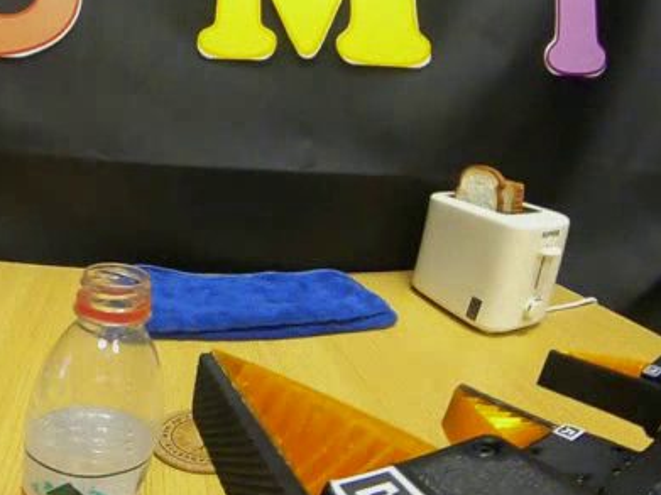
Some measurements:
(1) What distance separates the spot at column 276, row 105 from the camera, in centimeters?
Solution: About 68.9 centimeters.
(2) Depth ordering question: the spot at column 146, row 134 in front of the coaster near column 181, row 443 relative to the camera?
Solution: no
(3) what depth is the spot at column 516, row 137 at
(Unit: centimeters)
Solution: Estimated at 82.1 centimeters.
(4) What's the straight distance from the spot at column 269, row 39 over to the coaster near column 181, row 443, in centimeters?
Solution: Best guess: 55.7 centimeters.
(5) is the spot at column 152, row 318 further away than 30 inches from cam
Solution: no
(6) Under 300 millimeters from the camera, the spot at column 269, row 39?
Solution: no
